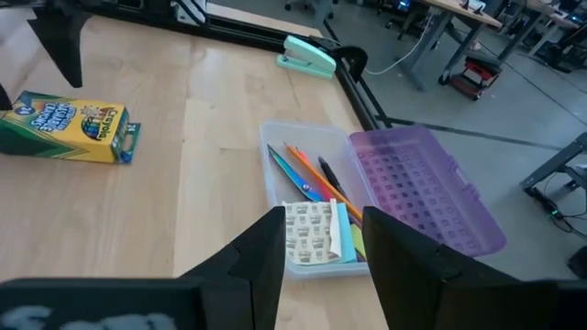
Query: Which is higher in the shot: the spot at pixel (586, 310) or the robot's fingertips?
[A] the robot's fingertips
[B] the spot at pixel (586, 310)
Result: [A]
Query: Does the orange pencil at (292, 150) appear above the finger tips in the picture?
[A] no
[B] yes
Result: [B]
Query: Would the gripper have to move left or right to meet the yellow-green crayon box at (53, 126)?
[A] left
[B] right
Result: [A]
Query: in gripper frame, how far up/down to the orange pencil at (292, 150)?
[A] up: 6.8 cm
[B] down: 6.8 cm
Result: [B]
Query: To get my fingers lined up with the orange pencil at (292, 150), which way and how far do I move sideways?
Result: left: 1.5 cm
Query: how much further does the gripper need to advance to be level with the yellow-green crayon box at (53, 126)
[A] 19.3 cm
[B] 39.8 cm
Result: [A]
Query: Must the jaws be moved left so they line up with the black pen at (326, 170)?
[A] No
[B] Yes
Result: [A]
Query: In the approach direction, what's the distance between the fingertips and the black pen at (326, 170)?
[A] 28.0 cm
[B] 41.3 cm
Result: [A]
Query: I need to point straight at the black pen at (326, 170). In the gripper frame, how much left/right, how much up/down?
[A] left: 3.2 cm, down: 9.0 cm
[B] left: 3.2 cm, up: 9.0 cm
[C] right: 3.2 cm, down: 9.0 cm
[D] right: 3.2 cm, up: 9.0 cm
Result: [C]
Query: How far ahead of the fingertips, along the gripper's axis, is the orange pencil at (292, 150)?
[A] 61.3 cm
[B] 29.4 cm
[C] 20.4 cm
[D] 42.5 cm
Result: [B]
